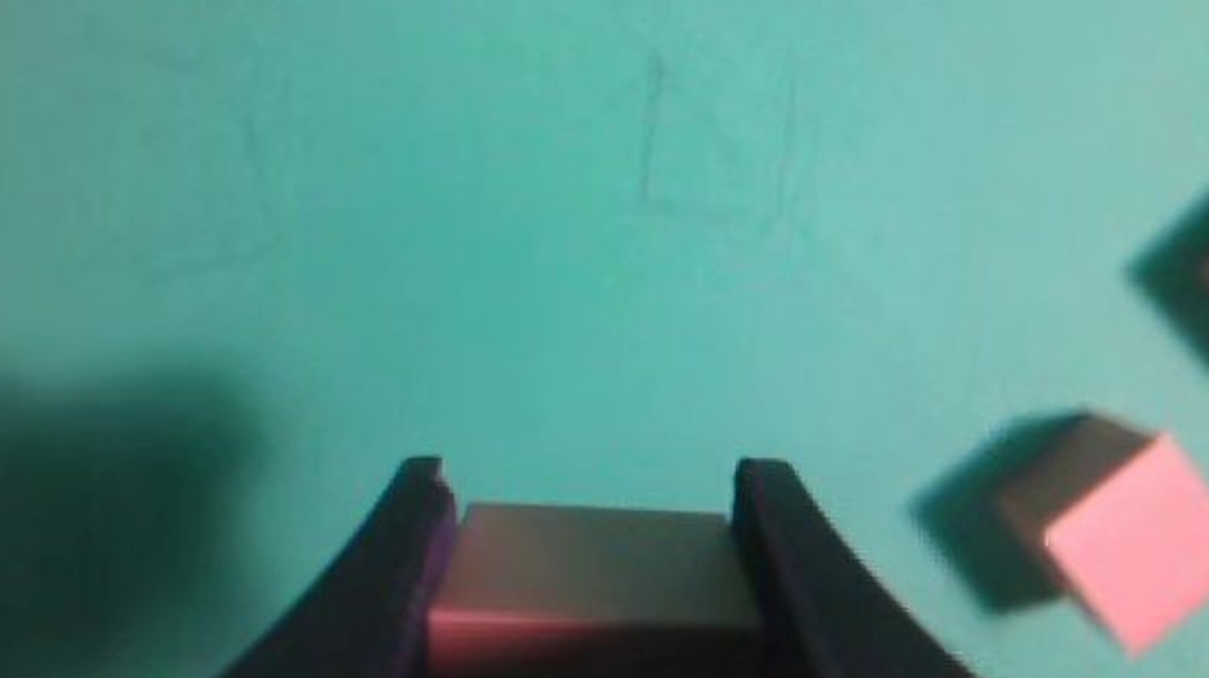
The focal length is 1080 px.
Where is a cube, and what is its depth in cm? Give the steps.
Position in the image: (1124, 522)
Edge pixels: (1056, 583), (1194, 466)
Apparent size = sqrt((1194 - 1056)^2 + (583 - 466)^2) = 181 px
Physical size ≈ 3.4 cm
Depth = focal length * physical size / apparent size = 1080 * 3.4 / 181 = 20.3 cm
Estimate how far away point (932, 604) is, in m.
0.237
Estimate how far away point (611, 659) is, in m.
0.095
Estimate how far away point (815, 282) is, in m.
0.235
